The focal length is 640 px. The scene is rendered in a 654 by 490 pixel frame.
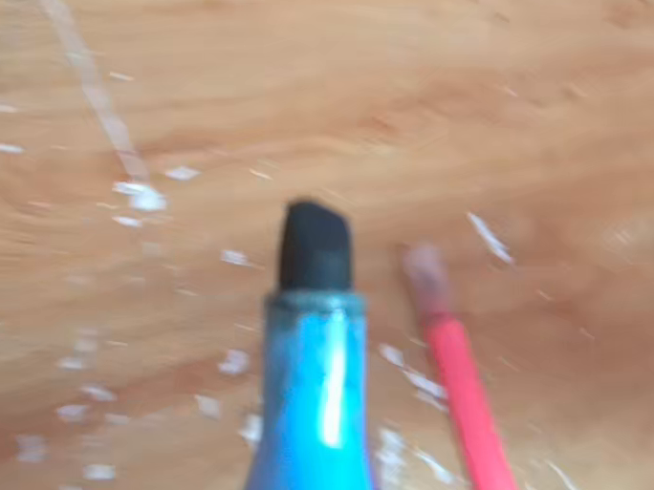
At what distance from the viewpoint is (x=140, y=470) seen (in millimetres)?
220

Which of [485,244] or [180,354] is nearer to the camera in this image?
[180,354]

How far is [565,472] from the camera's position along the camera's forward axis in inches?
11.44

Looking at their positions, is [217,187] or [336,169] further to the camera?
[336,169]

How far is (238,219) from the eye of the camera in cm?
28.5

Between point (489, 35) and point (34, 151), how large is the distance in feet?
0.913

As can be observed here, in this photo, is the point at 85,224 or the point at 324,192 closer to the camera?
the point at 85,224

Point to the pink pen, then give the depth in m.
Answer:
(473, 444), 0.268 m

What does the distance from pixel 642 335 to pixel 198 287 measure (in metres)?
0.236

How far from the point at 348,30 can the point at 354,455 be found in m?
0.343

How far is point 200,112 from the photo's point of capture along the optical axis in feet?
0.997

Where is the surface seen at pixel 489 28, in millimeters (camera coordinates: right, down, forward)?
(97, -122, 419)

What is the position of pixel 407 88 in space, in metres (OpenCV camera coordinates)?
(0.042, -0.078, 0.367)

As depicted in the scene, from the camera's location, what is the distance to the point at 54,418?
0.710ft

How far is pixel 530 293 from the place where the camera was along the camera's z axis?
1.089 feet

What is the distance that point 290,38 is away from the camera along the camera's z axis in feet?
1.145

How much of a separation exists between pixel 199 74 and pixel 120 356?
14.0 centimetres

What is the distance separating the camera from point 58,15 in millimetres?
297
